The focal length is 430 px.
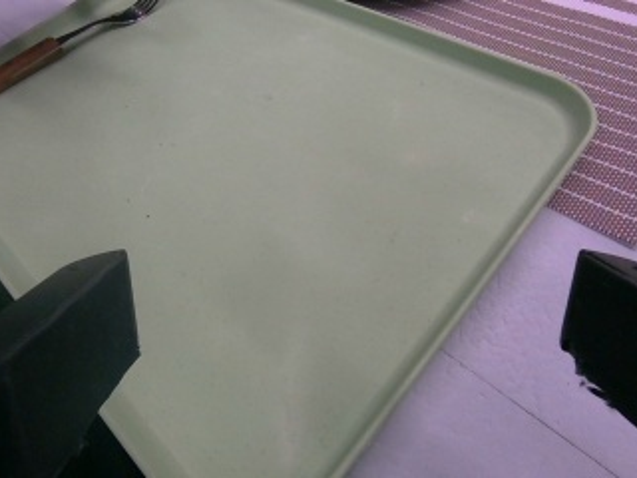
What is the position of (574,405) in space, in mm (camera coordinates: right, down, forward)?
(95, 62, 162)

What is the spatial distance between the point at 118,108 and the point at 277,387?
217mm

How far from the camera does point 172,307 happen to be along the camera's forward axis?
0.660ft

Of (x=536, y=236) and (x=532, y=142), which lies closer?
(x=536, y=236)

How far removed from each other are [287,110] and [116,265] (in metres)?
0.199

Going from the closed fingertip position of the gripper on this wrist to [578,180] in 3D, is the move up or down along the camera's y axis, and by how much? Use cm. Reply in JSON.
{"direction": "up", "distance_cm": 3.5}

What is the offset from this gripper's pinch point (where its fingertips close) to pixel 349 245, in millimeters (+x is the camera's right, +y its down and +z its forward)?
(9, -3, 94)

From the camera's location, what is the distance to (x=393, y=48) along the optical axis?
275mm

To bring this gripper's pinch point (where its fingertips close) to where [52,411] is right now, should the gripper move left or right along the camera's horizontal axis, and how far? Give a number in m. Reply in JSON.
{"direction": "left", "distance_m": 0.045}

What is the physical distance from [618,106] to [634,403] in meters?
0.210

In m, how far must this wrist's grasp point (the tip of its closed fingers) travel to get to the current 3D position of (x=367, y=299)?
0.083

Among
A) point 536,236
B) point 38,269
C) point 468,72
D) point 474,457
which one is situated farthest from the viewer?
point 468,72

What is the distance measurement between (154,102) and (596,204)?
0.261 metres

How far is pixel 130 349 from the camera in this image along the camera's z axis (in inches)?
3.38

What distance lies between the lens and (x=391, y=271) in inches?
7.74

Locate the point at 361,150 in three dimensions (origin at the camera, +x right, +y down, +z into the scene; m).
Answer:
(0.023, -0.048, 0.237)

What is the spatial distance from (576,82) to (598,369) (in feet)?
0.705

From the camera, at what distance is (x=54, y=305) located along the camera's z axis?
2.57 inches

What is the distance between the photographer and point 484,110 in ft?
0.782

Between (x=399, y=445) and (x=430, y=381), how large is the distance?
27 mm

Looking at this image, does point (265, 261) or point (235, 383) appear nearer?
point (235, 383)

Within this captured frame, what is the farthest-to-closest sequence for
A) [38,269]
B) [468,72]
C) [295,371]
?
[468,72], [38,269], [295,371]

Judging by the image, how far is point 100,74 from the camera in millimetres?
307

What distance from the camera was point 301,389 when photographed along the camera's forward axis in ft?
0.572

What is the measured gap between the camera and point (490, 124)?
0.233 meters

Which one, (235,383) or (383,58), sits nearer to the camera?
(235,383)

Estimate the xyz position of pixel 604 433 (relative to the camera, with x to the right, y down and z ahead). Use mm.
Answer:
(102, 70, 157)
